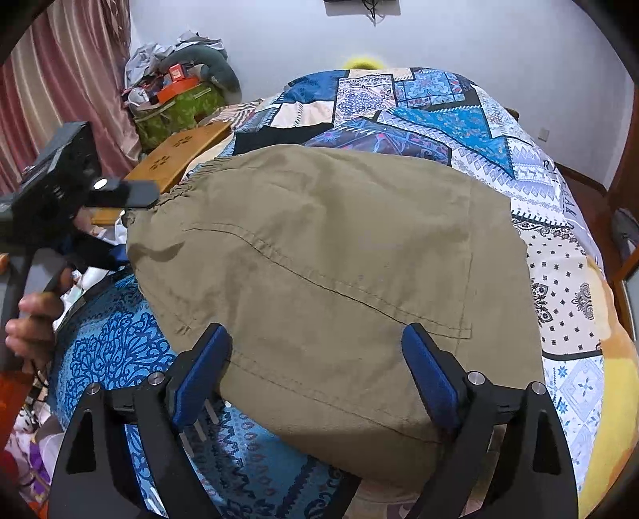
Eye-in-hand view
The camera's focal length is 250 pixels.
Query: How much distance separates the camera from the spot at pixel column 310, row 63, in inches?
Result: 45.2
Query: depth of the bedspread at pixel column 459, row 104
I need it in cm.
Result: 43.7
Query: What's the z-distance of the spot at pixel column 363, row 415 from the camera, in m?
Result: 0.091
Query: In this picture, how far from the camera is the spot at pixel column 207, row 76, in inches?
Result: 45.9
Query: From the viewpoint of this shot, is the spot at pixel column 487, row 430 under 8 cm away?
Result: yep
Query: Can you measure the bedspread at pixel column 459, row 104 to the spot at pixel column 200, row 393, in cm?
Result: 70.5
